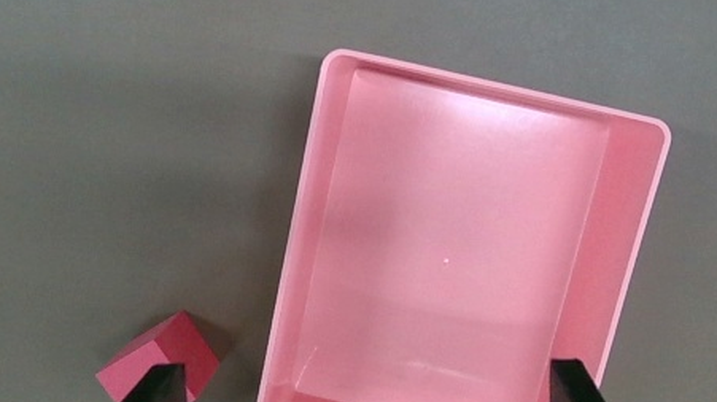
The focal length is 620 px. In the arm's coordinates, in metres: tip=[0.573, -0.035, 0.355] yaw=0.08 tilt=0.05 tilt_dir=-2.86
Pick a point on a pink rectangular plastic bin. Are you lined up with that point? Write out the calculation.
Pink rectangular plastic bin: pixel (471, 215)
Spot straight below the gripper: (412, 165)
Error right in the image ≈ 0.050 m
Error up in the image ≈ -0.043 m
Image right, in the arm's axes = (cos(yaw), sin(yaw)) = (cos(0.08), sin(0.08)) = (0.997, 0.080)
Image up, in the arm's axes = (-sin(yaw), cos(yaw)) = (-0.080, 0.997)
Move = error right * image right + error up * image up = 0.050 * (0.997, 0.080) + (-0.043) * (-0.080, 0.997) = (0.053, -0.039) m
Target = tip + move = (0.573, -0.035) + (0.053, -0.039) = (0.626, -0.074) m
Distance to move = sqrt(0.053^2 + (-0.039)^2) = 0.066 m
Lined up (within 0.02 m)? 0.066 >= 0.02, so no
